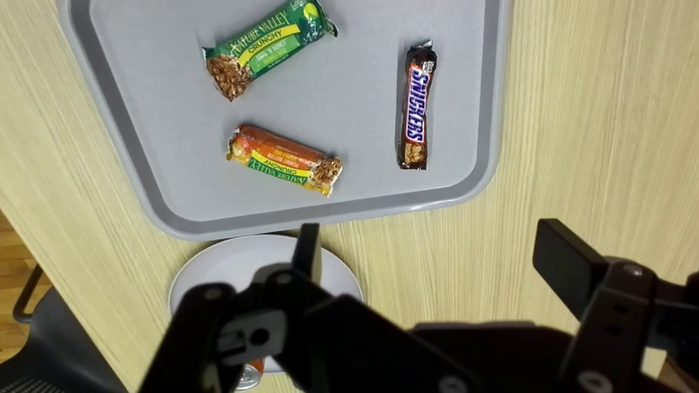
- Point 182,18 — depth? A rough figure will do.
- 377 mm
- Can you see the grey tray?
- yes
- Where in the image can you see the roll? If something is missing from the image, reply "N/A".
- N/A
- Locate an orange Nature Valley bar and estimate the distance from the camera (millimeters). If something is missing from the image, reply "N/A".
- 284,160, 428 mm
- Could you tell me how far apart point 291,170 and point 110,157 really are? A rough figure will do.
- 202 mm
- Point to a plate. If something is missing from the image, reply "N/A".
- 338,273
